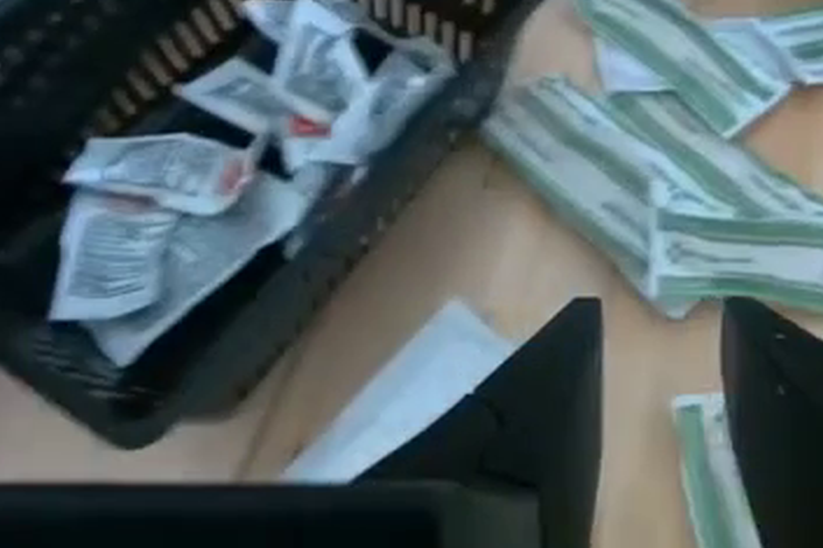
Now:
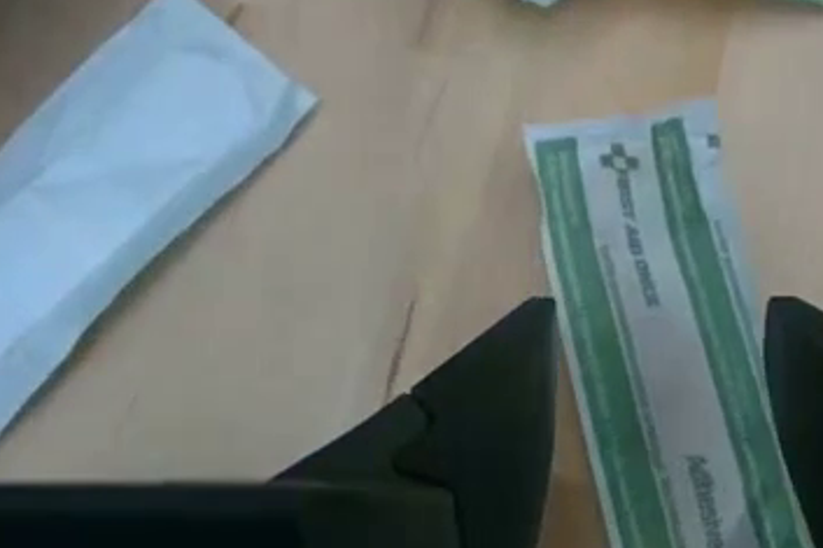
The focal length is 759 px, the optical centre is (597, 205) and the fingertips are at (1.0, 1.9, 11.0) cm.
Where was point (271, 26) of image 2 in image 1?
[508, 323]
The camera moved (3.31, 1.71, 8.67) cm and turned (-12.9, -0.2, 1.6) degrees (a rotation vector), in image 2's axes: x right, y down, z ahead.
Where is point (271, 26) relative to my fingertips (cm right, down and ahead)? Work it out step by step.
Match in image 1: (508, 323)
Lens distortion: small
Without the rotation = (508, 323) rotated by (12.9, 0.2, -1.6) degrees = (512, 153)
Parallax in x = 512 - 271 = 241 px
Pixels from centre = 512 - 597 = -85 px
Depth = (focal length * move right - pixels from centre * move ahead) / parallax = (759 * 3.31 - (-85) * 8.67) / 241 = (2512.29 - (-736.95)) / 241 = 3249.24 / 241 = 13.5 cm
Right of the camera = (x - centre x) * depth / focal length = (271 - 597) * 13.5 / 759 = -5.8 cm
Down from the camera = (y - centre y) * depth / focal length = (26 - 205) * 13.5 / 759 = -3.2 cm
From the fingertips = (right, down, depth) - fingertips = (-5.8, -3.2, 13.5) - (1.0, 1.9, 11.0) = (-6.8, -5.1, 2.5) cm
Would closing now pinch that exact spot? no
